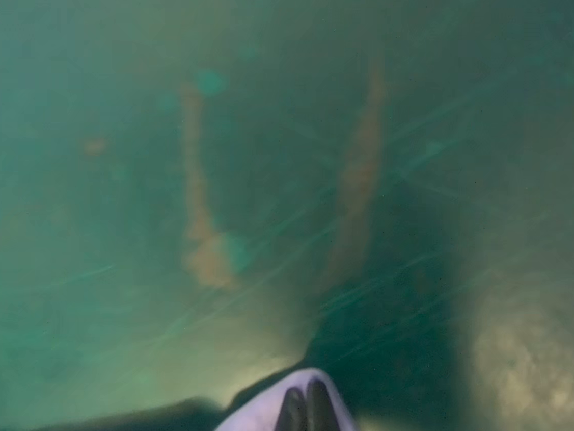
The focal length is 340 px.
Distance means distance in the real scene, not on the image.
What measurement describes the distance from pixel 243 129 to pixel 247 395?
0.073 m

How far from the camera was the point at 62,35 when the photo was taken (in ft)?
0.353

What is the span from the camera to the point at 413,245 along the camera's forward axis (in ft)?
0.281

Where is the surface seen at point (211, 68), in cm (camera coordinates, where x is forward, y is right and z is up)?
(9.5, -2.1, 3.8)

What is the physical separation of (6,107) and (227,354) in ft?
0.348

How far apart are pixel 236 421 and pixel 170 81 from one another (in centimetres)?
9.5

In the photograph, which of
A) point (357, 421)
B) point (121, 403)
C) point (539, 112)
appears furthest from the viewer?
point (121, 403)

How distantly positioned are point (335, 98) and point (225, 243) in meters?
0.049

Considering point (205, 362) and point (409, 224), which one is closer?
point (409, 224)

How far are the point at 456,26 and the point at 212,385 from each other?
0.113 m

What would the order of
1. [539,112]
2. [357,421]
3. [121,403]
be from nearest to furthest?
[539,112] < [357,421] < [121,403]

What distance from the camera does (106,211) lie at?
0.111 metres

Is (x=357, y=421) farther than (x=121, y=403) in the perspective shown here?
No

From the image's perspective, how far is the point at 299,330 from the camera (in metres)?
0.097

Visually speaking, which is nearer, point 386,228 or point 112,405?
point 386,228

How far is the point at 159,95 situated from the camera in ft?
0.330

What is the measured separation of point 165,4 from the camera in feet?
0.318

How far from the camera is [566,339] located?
0.079m

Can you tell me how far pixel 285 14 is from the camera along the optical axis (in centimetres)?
8.8

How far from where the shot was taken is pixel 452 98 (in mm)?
79

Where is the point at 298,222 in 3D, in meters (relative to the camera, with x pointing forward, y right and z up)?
(0.093, 0.003, -0.002)

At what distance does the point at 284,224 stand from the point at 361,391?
0.048 m

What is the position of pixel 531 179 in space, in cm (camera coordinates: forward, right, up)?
(7.7, 5.6, 0.8)
